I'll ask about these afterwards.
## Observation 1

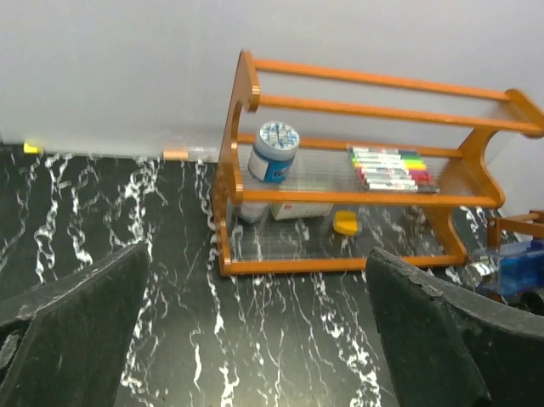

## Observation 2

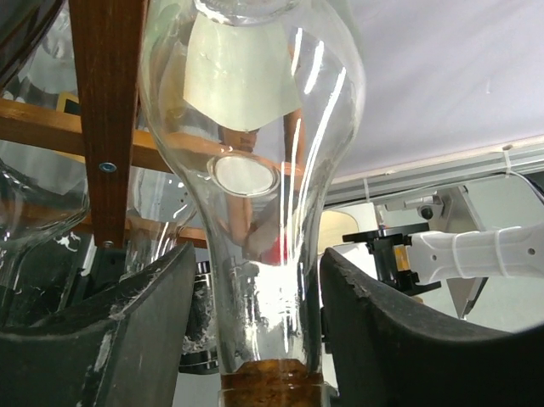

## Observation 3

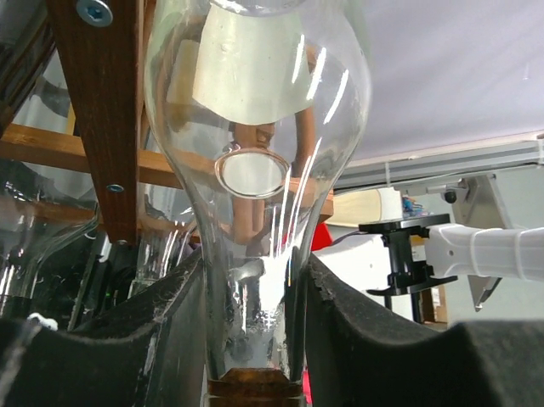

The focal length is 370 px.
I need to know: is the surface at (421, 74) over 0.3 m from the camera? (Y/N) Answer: Y.
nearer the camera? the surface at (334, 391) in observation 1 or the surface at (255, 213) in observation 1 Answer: The surface at (334, 391) in observation 1 is the nearer one.
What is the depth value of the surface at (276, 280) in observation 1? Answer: Estimated at 0.63 m.
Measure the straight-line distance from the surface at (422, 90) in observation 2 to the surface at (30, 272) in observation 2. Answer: About 0.49 m apart.
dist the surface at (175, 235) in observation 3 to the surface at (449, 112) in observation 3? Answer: Just about 0.44 m.
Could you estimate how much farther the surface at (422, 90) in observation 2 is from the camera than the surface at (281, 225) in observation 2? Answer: 0.38 m farther.
